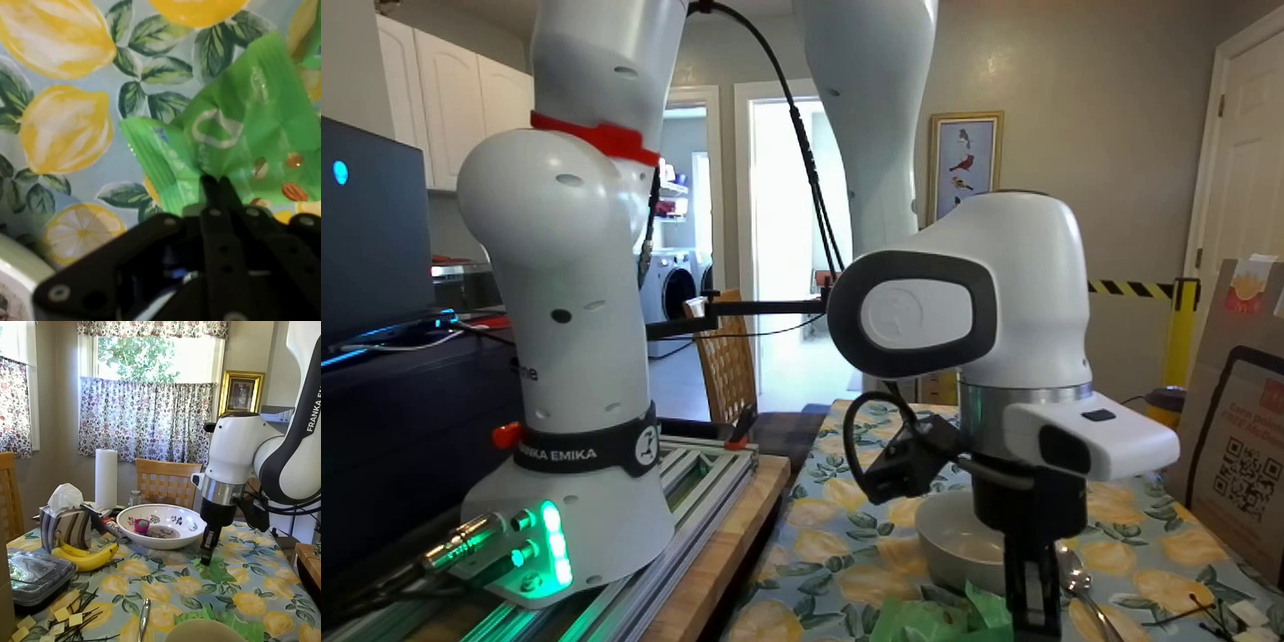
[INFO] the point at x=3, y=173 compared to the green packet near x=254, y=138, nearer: green packet near x=254, y=138
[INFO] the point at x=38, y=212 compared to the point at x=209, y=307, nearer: point at x=209, y=307
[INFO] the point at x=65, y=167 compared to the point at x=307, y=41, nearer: point at x=307, y=41
